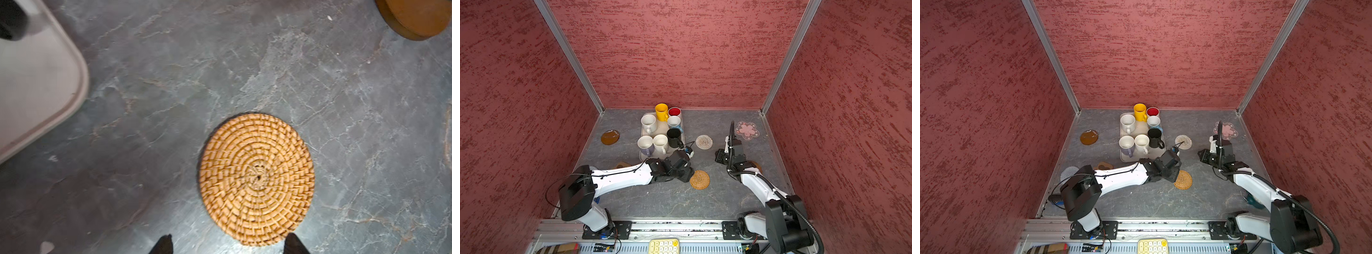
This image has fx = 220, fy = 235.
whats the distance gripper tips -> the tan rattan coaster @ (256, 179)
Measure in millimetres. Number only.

102

